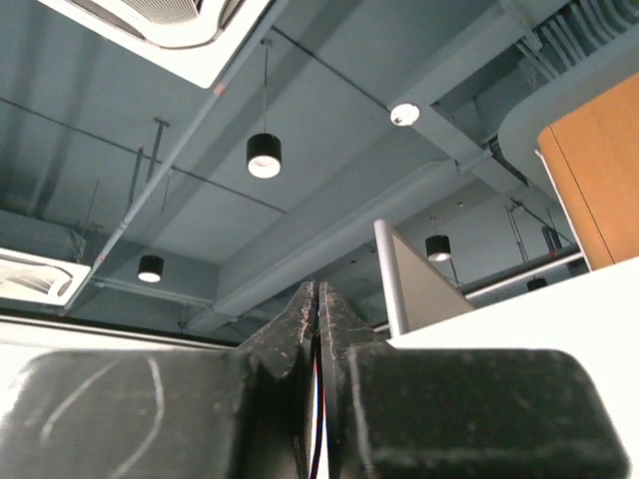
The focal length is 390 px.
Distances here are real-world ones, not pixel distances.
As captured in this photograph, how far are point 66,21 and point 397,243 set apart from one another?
240.2cm

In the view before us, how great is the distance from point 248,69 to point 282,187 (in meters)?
1.237

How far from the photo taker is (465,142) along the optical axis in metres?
2.131

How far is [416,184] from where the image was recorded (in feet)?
8.585

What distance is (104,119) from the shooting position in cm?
279.5

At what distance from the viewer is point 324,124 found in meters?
2.899

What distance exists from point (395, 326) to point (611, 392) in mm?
380

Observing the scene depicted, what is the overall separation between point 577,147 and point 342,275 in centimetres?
329.9

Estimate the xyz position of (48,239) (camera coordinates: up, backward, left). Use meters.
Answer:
(0.020, -3.156, 2.228)

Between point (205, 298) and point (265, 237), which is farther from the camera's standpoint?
point (205, 298)

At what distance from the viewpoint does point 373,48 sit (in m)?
2.357

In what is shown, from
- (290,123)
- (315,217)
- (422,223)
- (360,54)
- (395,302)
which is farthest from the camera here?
(422,223)

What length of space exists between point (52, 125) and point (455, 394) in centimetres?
353.4

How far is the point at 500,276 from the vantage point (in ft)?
10.965

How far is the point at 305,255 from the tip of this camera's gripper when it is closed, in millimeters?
3415

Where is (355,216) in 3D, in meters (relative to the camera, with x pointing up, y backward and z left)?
(0.204, -3.028, -0.260)

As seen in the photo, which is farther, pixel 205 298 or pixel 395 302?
pixel 205 298

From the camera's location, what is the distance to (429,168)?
252.8cm

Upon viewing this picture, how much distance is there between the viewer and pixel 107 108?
2.716 meters

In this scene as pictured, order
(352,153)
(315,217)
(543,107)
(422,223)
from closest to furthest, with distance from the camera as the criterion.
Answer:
(543,107) < (352,153) < (315,217) < (422,223)

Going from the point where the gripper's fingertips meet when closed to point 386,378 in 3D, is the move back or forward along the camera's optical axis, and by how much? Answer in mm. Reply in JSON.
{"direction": "back", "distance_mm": 117}

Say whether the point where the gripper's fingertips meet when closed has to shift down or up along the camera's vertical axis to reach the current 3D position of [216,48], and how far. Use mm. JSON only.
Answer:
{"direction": "up", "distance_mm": 735}

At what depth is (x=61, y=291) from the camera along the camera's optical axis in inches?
131.48

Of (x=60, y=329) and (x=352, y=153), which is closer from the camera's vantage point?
(x=352, y=153)

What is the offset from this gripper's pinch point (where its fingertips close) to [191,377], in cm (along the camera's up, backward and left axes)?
(0.7, 11.6, 0.5)

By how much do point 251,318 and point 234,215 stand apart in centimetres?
199.0

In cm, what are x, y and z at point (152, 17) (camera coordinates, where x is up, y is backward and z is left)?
(77.6, -133.7, 58.6)
